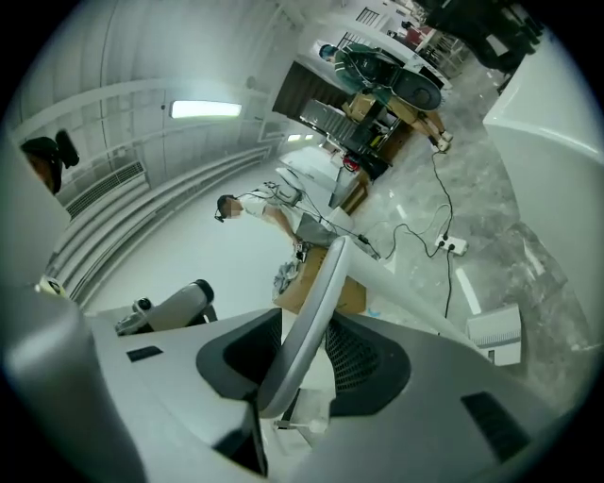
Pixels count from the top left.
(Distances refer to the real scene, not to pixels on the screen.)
### What distance is there between the spot at (379, 191) and the spot at (362, 156)? Round it. Use a full sentence.
Taking depth into account, the spot at (379, 191) and the spot at (362, 156) are 3 ft apart.

### closer one? the spot at (266, 272) / the spot at (362, 156)
Use a full sentence.
Of the spot at (266, 272) and the spot at (362, 156), the shallower in depth is the spot at (266, 272).

### How far apart are the spot at (418, 139) and the spot at (215, 145) in real space, point to point? Round it. Use a full sentence.
Taking depth into account, the spot at (418, 139) and the spot at (215, 145) are 11 ft apart.

### Is the spot at (418, 139) less than 11 ft out from the lens? (yes/no)
Yes.

### Which is the closer of the two, the spot at (271, 138) or the spot at (206, 209)? Use a full sentence.
Comparing how far the spot at (271, 138) and the spot at (206, 209) are from the camera, the nearer is the spot at (206, 209).

### Under 10 ft from the camera, the spot at (379, 191)? (yes/no)
Yes.

